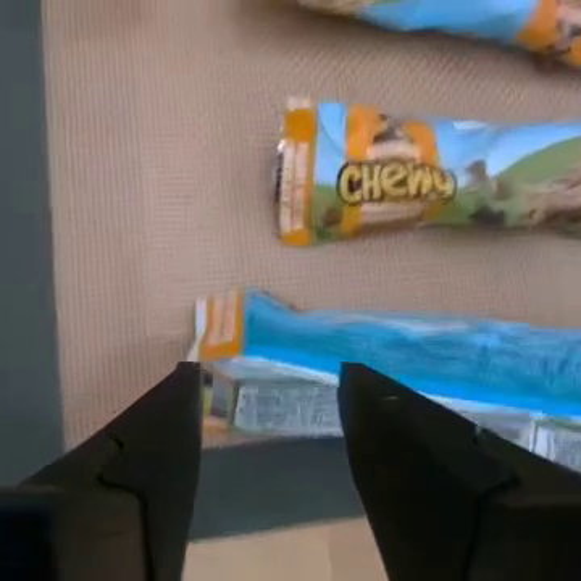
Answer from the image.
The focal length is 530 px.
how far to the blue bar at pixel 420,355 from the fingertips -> Approximately 6cm
